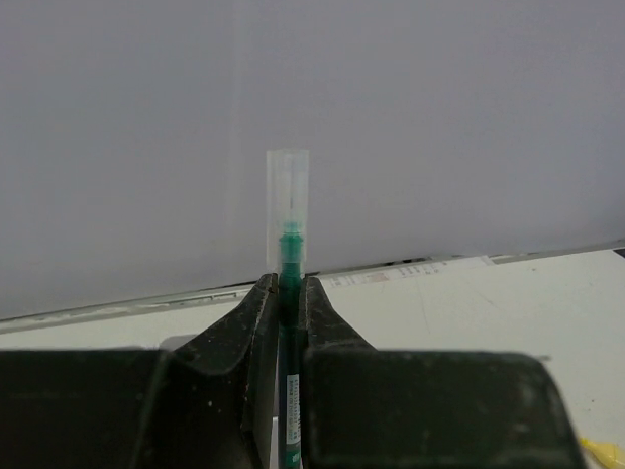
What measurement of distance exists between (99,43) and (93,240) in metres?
0.184

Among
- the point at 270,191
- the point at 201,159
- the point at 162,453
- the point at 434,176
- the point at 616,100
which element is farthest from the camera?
the point at 616,100

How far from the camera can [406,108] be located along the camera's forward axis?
43.5 centimetres

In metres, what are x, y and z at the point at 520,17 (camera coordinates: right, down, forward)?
(0.218, -0.227, 0.418)

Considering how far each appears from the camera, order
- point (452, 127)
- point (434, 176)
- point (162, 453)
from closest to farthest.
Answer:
1. point (162, 453)
2. point (452, 127)
3. point (434, 176)

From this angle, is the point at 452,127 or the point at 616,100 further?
the point at 616,100

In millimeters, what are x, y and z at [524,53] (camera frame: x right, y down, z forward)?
(237, -202, 446)

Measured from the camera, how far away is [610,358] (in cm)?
45.3

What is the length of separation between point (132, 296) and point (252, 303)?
0.384 meters

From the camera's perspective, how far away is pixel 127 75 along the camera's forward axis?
1.043ft

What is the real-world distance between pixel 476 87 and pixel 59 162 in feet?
1.417

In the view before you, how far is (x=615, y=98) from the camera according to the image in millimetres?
543

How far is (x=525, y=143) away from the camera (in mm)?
532

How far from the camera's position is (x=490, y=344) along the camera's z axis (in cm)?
44.4

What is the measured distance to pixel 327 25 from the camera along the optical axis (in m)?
0.354

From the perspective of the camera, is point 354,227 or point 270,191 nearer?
point 270,191

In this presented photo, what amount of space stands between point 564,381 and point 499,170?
0.903ft

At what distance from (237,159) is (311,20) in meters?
0.143

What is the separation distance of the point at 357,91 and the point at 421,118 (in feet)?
0.300

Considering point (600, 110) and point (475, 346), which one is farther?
point (600, 110)

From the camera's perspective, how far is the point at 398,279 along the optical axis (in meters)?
0.533

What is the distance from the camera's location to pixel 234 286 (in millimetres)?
493

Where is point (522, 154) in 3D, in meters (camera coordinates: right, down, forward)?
(0.285, -0.109, 0.542)
